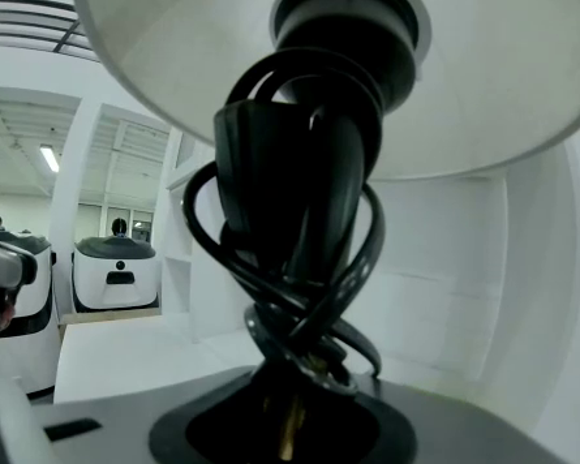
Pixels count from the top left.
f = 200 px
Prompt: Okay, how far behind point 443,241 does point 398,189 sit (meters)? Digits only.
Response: 0.076

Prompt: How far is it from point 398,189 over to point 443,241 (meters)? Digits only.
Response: 0.156

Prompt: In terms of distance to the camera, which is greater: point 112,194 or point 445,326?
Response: point 112,194

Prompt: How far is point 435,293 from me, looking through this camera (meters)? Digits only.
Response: 0.351

